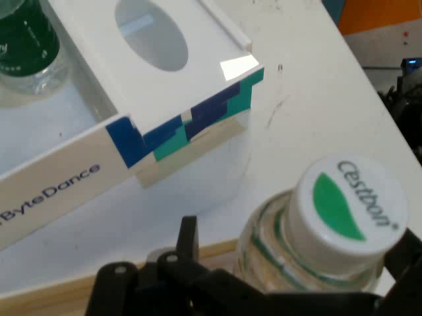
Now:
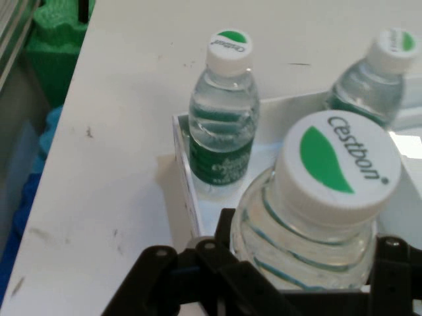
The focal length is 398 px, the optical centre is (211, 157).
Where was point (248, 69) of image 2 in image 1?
out of view
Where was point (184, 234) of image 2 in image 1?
out of view
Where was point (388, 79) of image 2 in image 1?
out of view
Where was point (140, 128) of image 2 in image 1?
out of view
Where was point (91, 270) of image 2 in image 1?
out of view
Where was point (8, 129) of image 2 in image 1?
out of view
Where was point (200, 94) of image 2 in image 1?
out of view
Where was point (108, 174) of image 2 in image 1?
out of view
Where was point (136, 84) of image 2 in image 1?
out of view
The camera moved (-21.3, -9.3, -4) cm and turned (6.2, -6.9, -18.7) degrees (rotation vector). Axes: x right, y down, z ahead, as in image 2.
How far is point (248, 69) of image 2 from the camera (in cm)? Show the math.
Same point in image 1: out of view, so can't triangulate
Depth ≈ 29.7 cm
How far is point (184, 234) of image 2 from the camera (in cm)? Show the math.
Same point in image 1: out of view, so can't triangulate
Depth ≈ 40.7 cm
